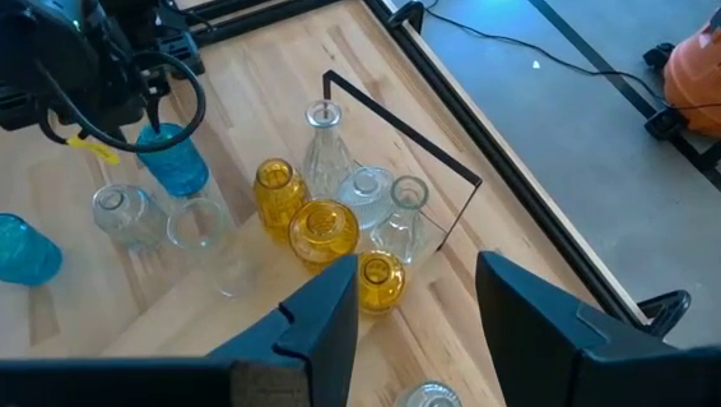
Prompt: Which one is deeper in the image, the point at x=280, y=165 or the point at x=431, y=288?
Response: point at x=431, y=288

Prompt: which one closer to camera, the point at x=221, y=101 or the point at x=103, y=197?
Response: point at x=103, y=197

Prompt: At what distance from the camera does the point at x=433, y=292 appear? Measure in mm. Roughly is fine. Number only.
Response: 526

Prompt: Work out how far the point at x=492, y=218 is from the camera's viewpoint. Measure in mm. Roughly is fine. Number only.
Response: 571

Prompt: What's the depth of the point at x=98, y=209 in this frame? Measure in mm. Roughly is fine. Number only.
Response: 462

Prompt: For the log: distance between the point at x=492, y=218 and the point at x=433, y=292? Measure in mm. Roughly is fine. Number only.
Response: 138

